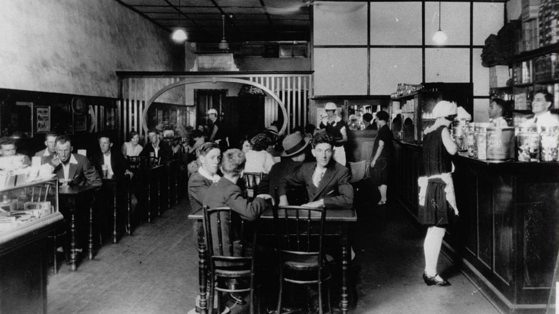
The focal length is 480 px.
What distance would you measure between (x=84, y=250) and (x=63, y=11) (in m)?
4.03

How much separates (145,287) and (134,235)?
216 centimetres

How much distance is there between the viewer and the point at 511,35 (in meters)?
9.23

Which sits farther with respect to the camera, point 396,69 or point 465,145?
point 396,69

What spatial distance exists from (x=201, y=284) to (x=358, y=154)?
6321 millimetres

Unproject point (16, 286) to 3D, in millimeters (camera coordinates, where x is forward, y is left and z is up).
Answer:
(3008, 1632, -804)

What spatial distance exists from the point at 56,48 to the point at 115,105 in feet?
7.79

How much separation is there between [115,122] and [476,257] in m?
7.52

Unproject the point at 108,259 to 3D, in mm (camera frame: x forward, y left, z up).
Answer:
(5500, 1947, -1163)

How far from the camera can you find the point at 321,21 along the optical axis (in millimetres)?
10133

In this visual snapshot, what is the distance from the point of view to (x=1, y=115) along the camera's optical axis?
6.04 m

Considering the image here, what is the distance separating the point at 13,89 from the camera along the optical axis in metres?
6.30

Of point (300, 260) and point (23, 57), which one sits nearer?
point (300, 260)

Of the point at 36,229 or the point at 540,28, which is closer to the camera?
the point at 36,229

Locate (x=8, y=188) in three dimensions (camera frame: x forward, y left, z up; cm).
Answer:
(295, 165, -19)

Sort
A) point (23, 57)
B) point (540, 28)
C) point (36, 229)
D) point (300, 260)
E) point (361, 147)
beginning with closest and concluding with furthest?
point (36, 229), point (300, 260), point (23, 57), point (540, 28), point (361, 147)

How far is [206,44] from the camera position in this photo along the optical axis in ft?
48.3

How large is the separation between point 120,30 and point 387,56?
560 centimetres

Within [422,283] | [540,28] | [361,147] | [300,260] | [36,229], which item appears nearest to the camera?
[36,229]

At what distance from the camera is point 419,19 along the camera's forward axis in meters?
10.1

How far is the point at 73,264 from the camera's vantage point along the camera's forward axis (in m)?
5.08

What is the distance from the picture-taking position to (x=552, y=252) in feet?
12.4

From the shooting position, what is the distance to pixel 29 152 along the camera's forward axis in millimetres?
6691
